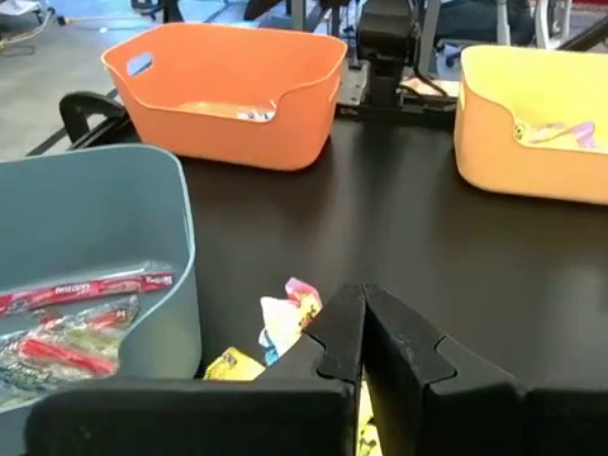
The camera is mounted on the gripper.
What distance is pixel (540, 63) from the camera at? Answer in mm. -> ~530 millimetres
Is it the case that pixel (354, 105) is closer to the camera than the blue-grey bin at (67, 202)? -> No
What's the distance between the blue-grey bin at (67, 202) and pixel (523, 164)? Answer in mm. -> ~455 millimetres
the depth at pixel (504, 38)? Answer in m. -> ~1.855 metres
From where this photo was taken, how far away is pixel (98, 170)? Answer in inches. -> ~13.4 inches
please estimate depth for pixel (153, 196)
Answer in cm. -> ~35.3 centimetres
